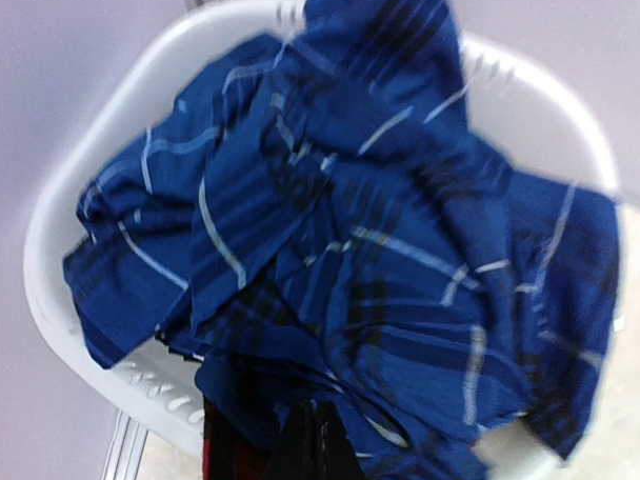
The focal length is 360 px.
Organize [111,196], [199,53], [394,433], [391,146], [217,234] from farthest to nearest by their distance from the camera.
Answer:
[199,53] > [391,146] > [111,196] > [217,234] > [394,433]

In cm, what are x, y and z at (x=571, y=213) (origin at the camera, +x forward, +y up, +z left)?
(18.6, 1.6, -15.7)

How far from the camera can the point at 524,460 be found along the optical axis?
5.04 inches

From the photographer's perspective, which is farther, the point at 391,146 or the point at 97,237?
the point at 391,146

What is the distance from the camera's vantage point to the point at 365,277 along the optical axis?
0.498 feet

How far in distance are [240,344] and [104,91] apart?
0.681 feet

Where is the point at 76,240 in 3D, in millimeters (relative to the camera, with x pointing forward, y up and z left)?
(202, -1, 163)

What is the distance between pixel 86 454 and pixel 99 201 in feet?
0.810

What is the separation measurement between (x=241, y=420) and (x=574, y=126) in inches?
10.22

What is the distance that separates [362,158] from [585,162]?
0.150 meters

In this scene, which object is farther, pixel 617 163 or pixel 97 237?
pixel 617 163

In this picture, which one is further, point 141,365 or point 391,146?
point 391,146

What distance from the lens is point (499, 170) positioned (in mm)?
225

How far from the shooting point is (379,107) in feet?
0.710

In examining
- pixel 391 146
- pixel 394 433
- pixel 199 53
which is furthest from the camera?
pixel 199 53

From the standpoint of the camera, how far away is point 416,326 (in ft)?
0.458

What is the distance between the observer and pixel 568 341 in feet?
0.500

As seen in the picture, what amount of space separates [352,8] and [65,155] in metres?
0.220

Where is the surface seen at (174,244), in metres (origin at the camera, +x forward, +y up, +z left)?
(0.165, -0.003, 0.071)

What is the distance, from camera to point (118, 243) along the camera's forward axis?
0.157m

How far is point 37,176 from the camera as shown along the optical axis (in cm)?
17.9

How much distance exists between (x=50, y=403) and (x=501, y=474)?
1.018 ft

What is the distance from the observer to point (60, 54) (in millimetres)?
163
